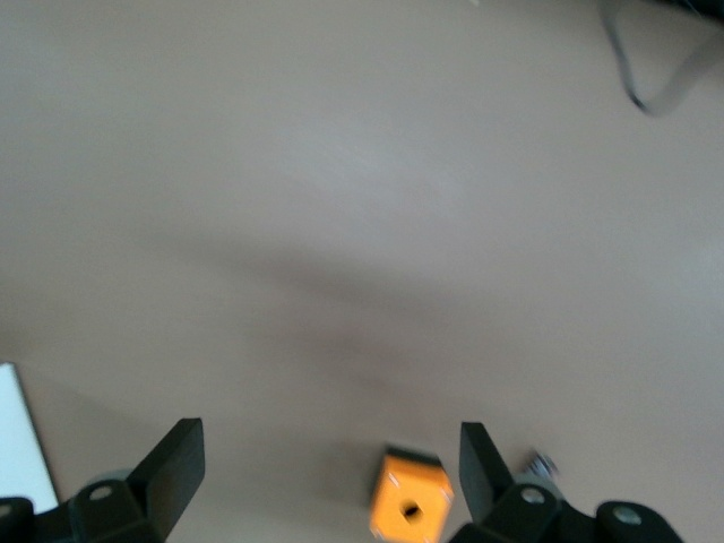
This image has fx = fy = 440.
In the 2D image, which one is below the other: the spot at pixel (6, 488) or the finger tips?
the spot at pixel (6, 488)
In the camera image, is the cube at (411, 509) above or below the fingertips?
below
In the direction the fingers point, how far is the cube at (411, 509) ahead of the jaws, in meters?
0.301
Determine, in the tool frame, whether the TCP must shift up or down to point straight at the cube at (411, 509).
down
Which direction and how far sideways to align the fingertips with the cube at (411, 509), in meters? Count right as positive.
0.066
